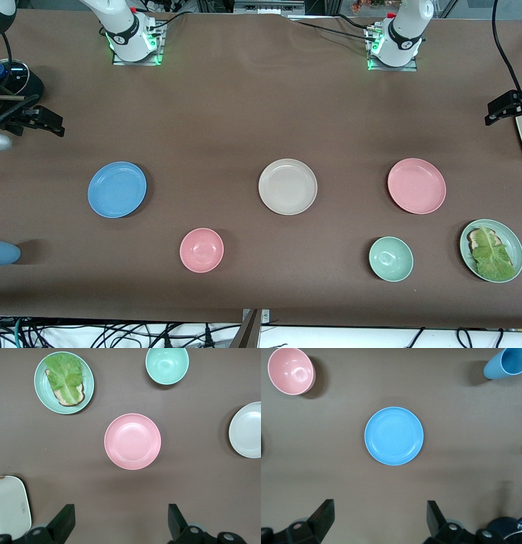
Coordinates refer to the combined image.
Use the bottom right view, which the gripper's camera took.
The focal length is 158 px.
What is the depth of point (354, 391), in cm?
52.7
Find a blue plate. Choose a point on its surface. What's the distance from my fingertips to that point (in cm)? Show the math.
Where the fingertips would meet: at (381, 504), depth ≈ 16.4 cm
Blue plate: at (393, 436), depth ≈ 54.9 cm
Ahead = object depth − fingertip depth = 54.9 − 16.4 = 38.5 cm
Right of the fingertips ≈ 1.6 cm
Down from the fingertips ≈ -9.7 cm
Distance = √(ahead² + right² + down²) = √(38.5² + 1.6² + (-9.7)²) = 39.7 cm
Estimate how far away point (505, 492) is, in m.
0.585
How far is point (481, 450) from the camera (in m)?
0.557
